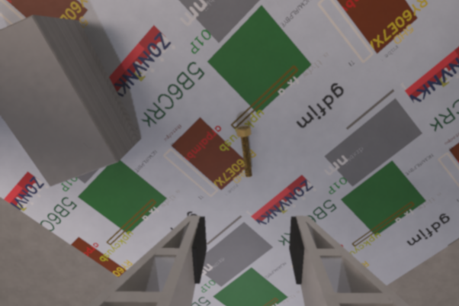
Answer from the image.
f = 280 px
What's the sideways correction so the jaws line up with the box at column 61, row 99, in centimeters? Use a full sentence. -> Taken left-right from the claw, the box at column 61, row 99 is located 10.8 centimeters left.
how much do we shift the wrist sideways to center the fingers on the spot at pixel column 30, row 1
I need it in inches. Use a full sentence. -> Measured left/right from the fingertips, the spot at pixel column 30, row 1 sits 5.7 inches left.
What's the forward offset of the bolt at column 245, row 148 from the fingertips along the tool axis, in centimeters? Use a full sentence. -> Looking down the gripper's axis, the fingertips are behind the bolt at column 245, row 148 by 11.3 centimeters.
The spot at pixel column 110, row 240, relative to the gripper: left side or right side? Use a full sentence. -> The lateral correction needed for the spot at pixel column 110, row 240 is to the left.
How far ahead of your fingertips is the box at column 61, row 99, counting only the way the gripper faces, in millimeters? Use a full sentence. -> The remaining forward travel before the fingers are even with the box at column 61, row 99 is 70 millimeters.
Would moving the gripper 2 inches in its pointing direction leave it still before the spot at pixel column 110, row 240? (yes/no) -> Yes
